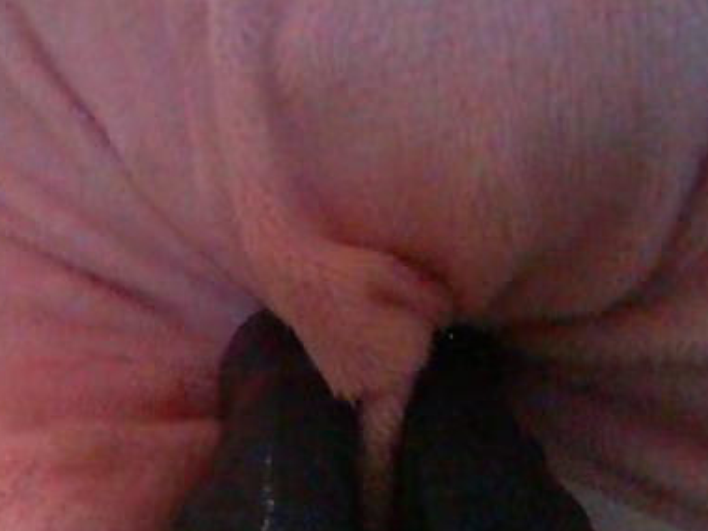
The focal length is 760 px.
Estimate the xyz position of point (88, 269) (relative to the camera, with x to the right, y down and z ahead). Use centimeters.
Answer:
(-3.6, 0.1, 10.2)

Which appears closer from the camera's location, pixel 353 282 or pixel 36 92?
pixel 353 282

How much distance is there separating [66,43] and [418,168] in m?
0.053

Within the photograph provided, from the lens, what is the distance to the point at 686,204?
66 mm

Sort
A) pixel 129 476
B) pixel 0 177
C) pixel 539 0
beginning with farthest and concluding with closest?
pixel 0 177, pixel 129 476, pixel 539 0

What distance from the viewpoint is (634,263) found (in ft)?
0.226

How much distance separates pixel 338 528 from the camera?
60 millimetres

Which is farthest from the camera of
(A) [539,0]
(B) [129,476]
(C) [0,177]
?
(C) [0,177]

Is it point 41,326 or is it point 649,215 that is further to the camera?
point 41,326

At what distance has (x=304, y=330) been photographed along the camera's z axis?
75 mm

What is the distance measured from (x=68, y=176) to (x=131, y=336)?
0.023 meters

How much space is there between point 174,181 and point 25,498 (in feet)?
0.126

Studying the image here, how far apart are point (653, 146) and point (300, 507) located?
40mm

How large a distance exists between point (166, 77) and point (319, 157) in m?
0.024

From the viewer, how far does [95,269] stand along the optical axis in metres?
0.101

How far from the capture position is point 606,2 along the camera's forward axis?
0.060 m

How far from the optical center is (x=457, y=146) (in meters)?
0.064

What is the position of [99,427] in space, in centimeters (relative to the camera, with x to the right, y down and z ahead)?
(-3.0, 1.9, 8.6)

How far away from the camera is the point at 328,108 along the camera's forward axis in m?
0.066

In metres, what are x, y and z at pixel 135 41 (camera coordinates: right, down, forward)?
(-0.024, -0.025, 0.084)

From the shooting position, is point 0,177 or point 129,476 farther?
point 0,177

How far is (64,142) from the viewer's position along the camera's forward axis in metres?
0.099
